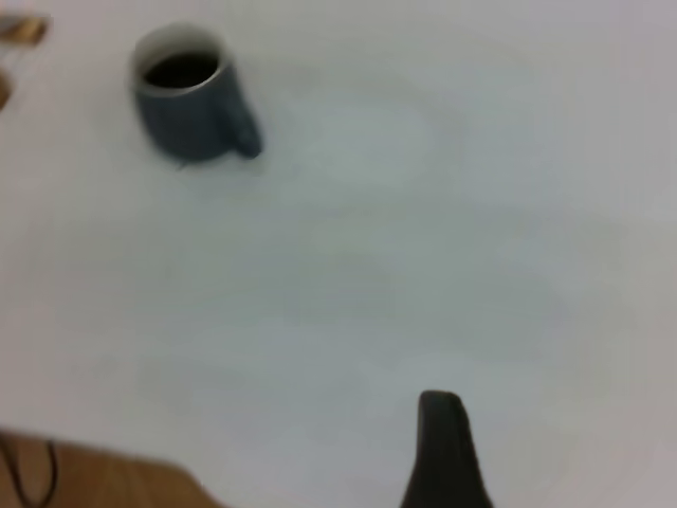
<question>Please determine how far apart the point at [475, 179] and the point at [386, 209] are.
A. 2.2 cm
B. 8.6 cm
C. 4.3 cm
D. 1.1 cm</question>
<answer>B. 8.6 cm</answer>
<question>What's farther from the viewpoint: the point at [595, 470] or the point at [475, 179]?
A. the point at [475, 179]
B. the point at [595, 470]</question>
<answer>A. the point at [475, 179]</answer>
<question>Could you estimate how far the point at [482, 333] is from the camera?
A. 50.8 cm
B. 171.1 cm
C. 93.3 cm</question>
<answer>A. 50.8 cm</answer>
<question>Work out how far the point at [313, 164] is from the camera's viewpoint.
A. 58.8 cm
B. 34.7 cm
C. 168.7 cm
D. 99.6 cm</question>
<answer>A. 58.8 cm</answer>
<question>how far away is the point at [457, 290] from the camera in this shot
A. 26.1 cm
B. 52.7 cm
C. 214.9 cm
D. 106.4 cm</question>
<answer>B. 52.7 cm</answer>
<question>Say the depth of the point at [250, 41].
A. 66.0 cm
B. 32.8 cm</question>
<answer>A. 66.0 cm</answer>
